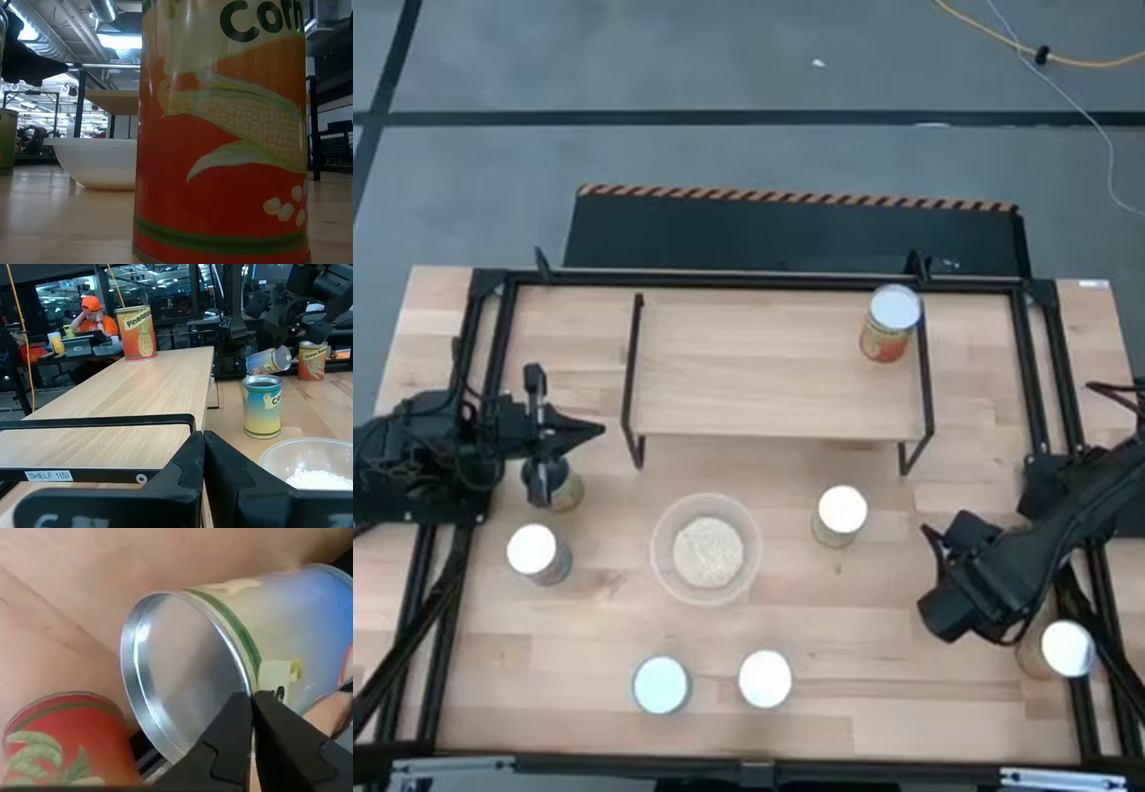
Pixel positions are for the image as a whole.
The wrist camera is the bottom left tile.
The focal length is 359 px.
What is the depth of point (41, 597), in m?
0.164
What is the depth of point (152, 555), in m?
0.177
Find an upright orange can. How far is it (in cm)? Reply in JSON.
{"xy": [61, 740], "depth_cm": 17.4}
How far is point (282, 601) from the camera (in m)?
0.133
